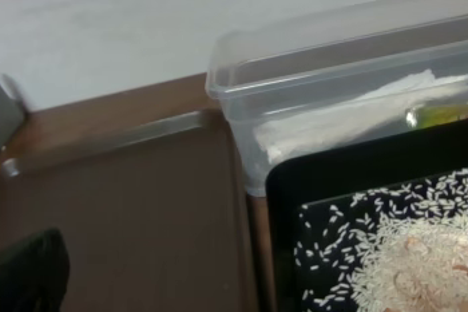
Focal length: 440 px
The forward offset of the brown serving tray at (138, 192) from the gripper's fingertips along the tool axis is 11 in.
